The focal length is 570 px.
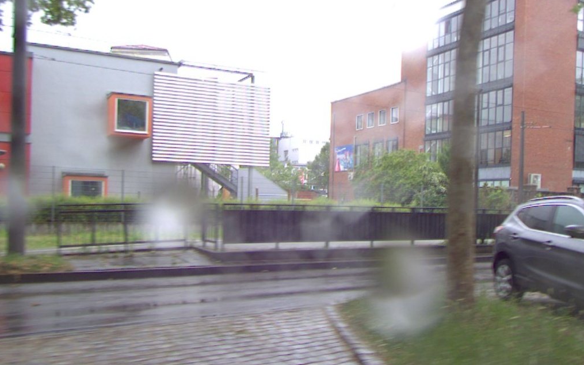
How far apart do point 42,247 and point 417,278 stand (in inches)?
281

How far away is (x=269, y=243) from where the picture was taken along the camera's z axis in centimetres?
1291

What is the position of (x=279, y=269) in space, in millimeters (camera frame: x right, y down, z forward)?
(-285, 1908, 12900)

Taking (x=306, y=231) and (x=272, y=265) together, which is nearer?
(x=272, y=265)

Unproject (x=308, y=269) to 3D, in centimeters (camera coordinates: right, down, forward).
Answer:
(38, 197, 1335)

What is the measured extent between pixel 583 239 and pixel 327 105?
191ft

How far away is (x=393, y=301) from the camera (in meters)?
6.55

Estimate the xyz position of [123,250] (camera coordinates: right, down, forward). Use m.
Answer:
(-3.59, 1.39, 11.89)

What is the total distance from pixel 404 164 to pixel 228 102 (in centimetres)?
1273

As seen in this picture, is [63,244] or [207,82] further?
[207,82]

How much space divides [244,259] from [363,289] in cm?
492

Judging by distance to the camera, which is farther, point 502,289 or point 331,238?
point 331,238

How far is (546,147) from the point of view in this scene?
141 feet

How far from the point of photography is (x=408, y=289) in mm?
6662

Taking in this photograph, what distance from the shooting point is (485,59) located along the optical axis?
620 centimetres

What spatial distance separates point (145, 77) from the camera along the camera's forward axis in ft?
87.1

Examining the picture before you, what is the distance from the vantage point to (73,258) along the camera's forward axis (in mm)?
10143

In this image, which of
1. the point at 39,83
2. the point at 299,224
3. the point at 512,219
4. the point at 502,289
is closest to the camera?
the point at 502,289

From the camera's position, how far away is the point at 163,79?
26.6 metres

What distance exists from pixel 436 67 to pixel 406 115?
155 feet

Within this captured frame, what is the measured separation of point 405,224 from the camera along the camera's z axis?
1543 cm

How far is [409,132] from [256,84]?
86.2 feet

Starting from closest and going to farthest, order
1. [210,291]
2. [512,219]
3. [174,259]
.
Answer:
[512,219], [174,259], [210,291]
